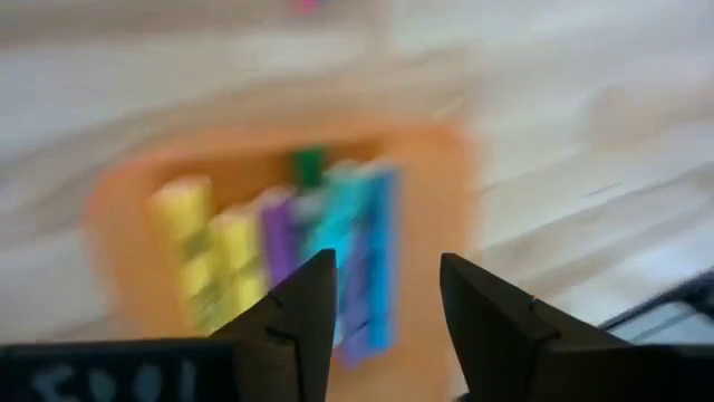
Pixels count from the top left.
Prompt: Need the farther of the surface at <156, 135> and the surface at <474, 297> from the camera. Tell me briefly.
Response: The surface at <156, 135>, I'd say.

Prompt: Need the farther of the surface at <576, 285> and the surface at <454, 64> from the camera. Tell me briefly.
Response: The surface at <576, 285>, I'd say.

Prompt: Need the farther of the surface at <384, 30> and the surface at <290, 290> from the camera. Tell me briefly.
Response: The surface at <384, 30>, I'd say.

